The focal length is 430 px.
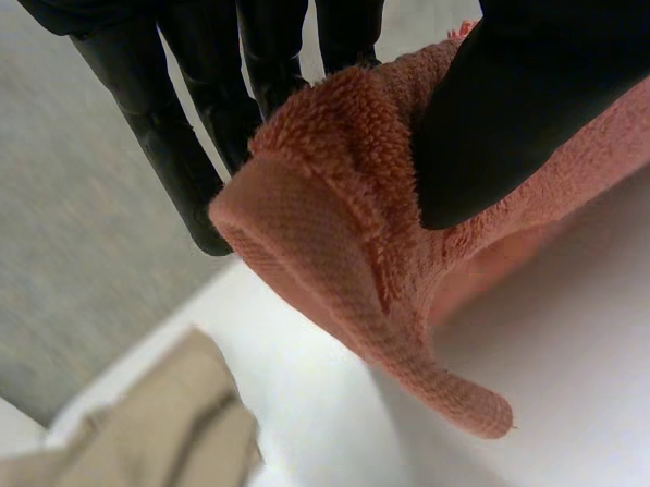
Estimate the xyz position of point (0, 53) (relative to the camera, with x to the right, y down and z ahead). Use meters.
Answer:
(-0.427, -0.250, 0.564)

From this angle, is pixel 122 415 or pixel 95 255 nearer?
pixel 122 415

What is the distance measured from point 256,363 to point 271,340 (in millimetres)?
29

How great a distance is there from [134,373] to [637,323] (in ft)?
1.973

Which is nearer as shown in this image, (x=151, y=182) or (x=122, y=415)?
(x=122, y=415)

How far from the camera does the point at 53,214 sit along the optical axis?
619 mm

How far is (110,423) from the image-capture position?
1.210 feet

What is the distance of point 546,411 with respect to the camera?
234 millimetres

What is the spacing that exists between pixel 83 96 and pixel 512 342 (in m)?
0.636

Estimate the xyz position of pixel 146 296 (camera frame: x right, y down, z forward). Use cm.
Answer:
(-28.8, 8.6, 69.2)

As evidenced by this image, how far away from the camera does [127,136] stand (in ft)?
2.103

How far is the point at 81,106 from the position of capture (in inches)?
24.04

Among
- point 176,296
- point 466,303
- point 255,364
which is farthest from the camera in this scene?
point 176,296

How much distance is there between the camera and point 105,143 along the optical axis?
0.631 metres

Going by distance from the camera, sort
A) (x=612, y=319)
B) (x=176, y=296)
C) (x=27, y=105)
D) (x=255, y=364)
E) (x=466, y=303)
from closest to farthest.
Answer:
1. (x=612, y=319)
2. (x=466, y=303)
3. (x=255, y=364)
4. (x=27, y=105)
5. (x=176, y=296)

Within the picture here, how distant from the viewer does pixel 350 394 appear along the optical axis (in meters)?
0.324

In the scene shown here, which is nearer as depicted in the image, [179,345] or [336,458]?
[336,458]

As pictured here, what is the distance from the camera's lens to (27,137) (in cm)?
59.1

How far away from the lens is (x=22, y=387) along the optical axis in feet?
2.098

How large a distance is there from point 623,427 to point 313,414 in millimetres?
203

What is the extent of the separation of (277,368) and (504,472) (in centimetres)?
22.6

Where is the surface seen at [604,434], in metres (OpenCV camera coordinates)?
(0.141, 0.096, 0.212)

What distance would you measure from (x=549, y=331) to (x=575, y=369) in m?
0.031
